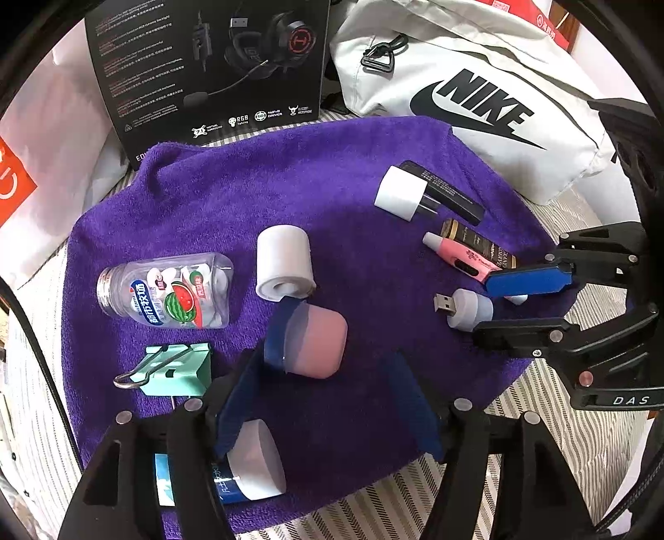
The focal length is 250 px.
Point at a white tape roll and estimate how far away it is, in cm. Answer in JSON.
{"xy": [284, 272], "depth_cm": 11.7}
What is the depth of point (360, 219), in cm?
16.7
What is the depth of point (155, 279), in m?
0.100
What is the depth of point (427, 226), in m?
0.171
